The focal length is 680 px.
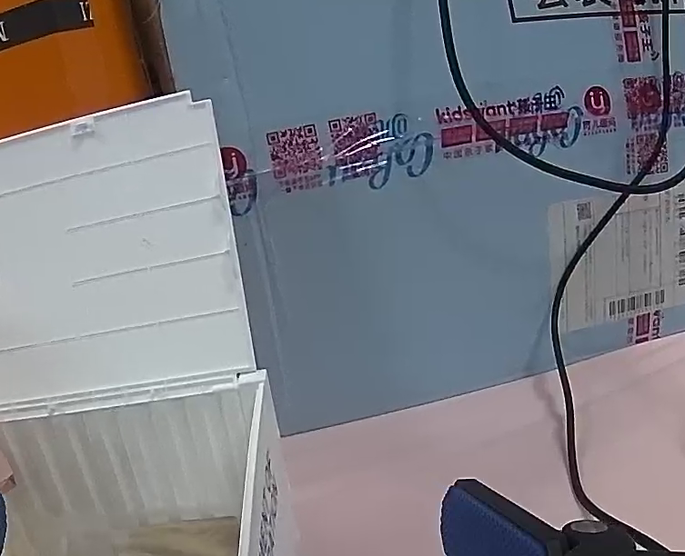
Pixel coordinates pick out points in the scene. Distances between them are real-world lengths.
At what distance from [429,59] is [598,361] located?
0.193m

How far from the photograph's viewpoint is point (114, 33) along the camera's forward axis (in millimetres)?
269

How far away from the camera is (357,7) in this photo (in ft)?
0.981

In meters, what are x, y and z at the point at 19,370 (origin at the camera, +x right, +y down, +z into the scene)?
(-0.113, 0.032, 0.218)

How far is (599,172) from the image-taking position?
1.142ft

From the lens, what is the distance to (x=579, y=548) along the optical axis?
0.281 feet

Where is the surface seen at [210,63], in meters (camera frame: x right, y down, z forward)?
(-0.056, -0.097, 0.290)

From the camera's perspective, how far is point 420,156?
1.064 feet

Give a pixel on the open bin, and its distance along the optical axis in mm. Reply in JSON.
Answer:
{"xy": [255, 517], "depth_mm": 154}

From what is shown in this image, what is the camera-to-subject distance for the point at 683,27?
0.335 m

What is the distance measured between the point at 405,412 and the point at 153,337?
17.8cm

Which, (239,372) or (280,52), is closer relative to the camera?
(239,372)

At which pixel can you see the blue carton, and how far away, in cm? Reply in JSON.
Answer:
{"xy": [422, 277], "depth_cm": 34.1}

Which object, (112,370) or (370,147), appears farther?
(370,147)

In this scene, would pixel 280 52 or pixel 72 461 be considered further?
pixel 280 52

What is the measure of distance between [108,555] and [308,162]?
0.631 feet

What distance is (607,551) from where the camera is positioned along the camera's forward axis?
0.084 m

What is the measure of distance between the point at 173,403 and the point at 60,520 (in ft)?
0.229

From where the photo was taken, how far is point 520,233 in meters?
0.347
